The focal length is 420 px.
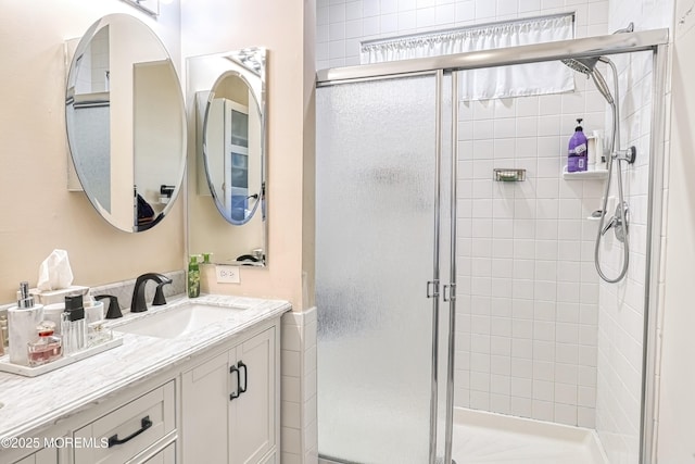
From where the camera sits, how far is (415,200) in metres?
1.91

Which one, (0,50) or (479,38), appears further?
(479,38)

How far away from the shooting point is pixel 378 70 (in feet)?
6.31

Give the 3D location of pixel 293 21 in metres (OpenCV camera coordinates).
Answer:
(-0.23, -0.92, 1.84)

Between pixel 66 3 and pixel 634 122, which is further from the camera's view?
pixel 634 122

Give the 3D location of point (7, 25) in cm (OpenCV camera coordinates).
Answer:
(-106, -64, 131)

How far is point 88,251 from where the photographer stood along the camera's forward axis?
1.59 m

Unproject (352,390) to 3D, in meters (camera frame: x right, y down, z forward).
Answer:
(0.02, 0.78, 2.08)

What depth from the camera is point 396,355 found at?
1.99m

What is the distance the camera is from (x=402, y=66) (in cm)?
188

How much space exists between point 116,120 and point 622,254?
2.34 metres

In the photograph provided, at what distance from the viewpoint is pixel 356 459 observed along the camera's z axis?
2.11 metres

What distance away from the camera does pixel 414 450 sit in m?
1.98

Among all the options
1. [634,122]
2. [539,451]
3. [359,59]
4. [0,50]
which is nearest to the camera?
[0,50]

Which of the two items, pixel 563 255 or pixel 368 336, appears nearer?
pixel 368 336

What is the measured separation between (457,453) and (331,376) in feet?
3.25

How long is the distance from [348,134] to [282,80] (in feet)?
1.25

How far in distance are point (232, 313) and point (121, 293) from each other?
444 millimetres

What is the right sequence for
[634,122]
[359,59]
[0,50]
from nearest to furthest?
[0,50], [634,122], [359,59]

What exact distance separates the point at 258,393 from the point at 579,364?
1959mm

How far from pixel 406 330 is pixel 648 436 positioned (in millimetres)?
1041

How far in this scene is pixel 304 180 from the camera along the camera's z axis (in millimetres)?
1883

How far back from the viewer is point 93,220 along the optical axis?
1.61m
